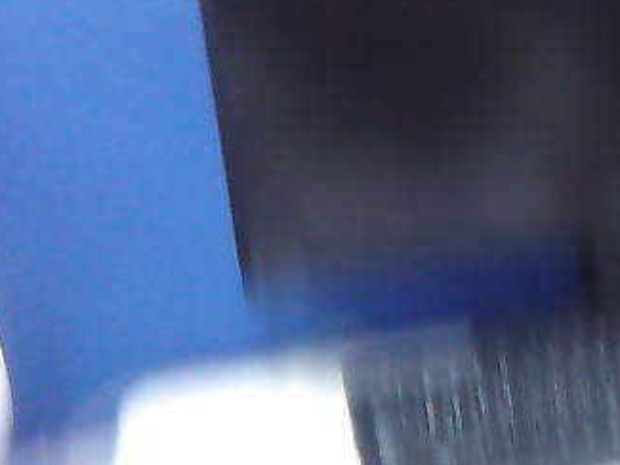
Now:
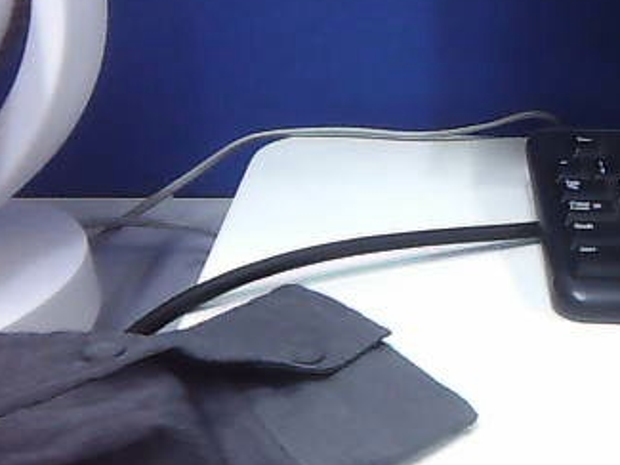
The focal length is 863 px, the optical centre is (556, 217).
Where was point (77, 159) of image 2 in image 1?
out of view
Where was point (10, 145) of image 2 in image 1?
out of view
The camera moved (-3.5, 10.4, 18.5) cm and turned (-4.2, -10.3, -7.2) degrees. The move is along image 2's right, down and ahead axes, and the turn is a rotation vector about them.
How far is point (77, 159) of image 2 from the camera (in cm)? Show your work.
Match in image 1: out of view, so can't triangulate
Depth ~ 55.9 cm
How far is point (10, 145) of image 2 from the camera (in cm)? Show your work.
Match in image 1: out of view, so can't triangulate
Depth ~ 35.5 cm
